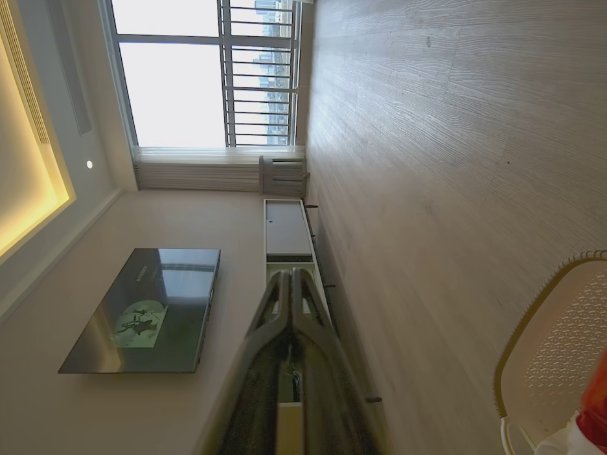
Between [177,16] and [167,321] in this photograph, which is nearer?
[167,321]

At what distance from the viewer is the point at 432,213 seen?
0.98 meters

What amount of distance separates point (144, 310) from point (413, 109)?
1877 mm

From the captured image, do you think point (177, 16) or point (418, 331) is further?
point (177, 16)

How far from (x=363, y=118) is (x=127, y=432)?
6.231 ft

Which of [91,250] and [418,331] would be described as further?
[91,250]

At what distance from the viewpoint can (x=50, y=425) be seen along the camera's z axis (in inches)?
57.57

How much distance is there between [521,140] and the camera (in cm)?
62.8

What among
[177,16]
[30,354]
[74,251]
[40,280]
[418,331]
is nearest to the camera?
[418,331]

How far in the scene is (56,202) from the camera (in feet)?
9.85

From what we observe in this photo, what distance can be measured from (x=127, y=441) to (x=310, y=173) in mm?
2711

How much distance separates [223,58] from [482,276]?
362.3 cm

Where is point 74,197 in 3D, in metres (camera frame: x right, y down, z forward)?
(-2.293, -0.298, 3.065)

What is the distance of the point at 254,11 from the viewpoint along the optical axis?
3303 millimetres

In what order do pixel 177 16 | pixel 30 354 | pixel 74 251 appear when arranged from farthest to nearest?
1. pixel 177 16
2. pixel 74 251
3. pixel 30 354

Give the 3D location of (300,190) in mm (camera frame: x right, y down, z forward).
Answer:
(-31, -408, 3555)

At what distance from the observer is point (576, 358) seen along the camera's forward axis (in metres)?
0.42

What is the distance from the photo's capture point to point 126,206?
135.79 inches

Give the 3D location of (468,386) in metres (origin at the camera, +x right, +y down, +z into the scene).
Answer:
(0.416, 0.400, 0.818)

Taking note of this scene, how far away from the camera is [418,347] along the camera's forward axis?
43.19 inches

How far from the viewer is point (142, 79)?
3567 mm

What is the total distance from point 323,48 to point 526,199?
2435 millimetres

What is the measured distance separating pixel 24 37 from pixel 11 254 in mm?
1910
